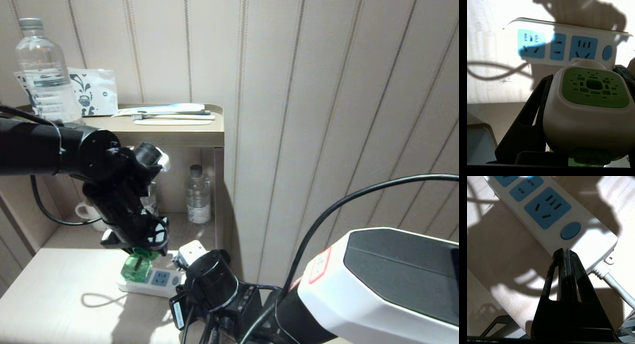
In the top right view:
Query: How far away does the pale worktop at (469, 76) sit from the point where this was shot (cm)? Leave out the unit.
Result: 24.8
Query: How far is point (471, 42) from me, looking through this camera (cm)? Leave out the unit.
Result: 22.3
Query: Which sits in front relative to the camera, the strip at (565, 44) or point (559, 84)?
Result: point (559, 84)
